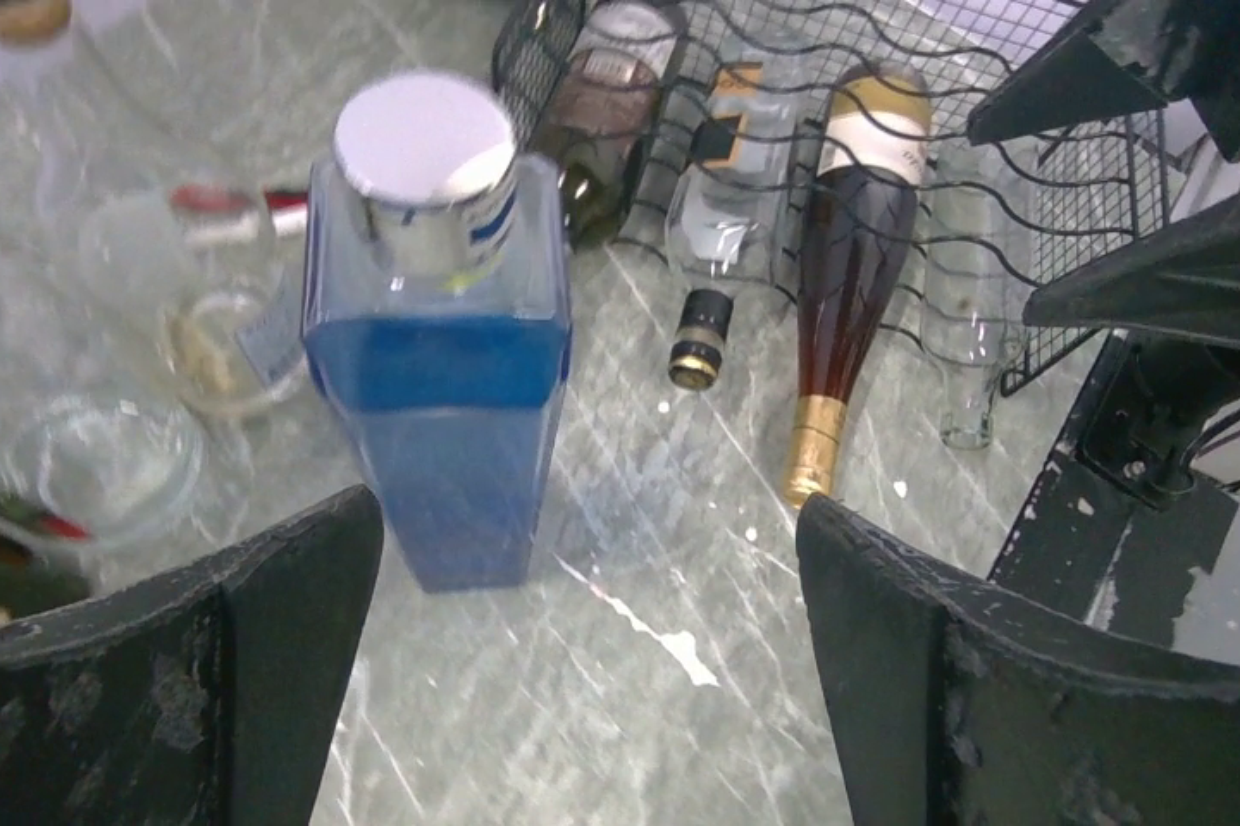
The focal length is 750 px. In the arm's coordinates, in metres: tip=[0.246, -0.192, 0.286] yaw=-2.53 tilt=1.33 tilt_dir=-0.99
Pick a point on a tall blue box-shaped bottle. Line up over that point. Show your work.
Tall blue box-shaped bottle: at (438, 314)
Spot straight below the gripper: (532, 670)
Offset right in the image ≈ -0.034 m
Offset up in the image ≈ 0.041 m
Image right, in the arm's axes = (cos(yaw), sin(yaw)) = (cos(-2.53), sin(-2.53)) = (-0.819, -0.574)
Image up, in the arm's axes = (-sin(yaw), cos(yaw)) = (0.574, -0.819)
Move = offset right × image right + offset up × image up = -0.034 × (-0.819, -0.574) + 0.041 × (0.574, -0.819) = (0.051, -0.014) m
Goal = tip + move = (0.246, -0.192) + (0.051, -0.014) = (0.297, -0.206) m
Distance to move = √(0.051² + (-0.014)²) = 0.053 m
Already lined up (within 0.02 m)? 0.053 ≥ 0.02, so no
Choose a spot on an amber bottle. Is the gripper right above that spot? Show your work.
Amber bottle: at (879, 119)
Spot straight below the gripper: (532, 670)
Offset right in the image ≈ 0.203 m
Offset up in the image ≈ 0.339 m
Image right, in the arm's axes = (cos(yaw), sin(yaw)) = (cos(-2.53), sin(-2.53)) = (-0.819, -0.574)
Image up, in the arm's axes = (-sin(yaw), cos(yaw)) = (0.574, -0.819)
Move = offset right × image right + offset up × image up = 0.203 × (-0.819, -0.574) + 0.339 × (0.574, -0.819) = (0.028, -0.394) m
Goal = tip + move = (0.246, -0.192) + (0.028, -0.394) = (0.274, -0.586) m
Distance to move = √(0.028² + (-0.394)²) = 0.395 m
Lined up (within 0.02 m)? 0.395 ≥ 0.02, so no
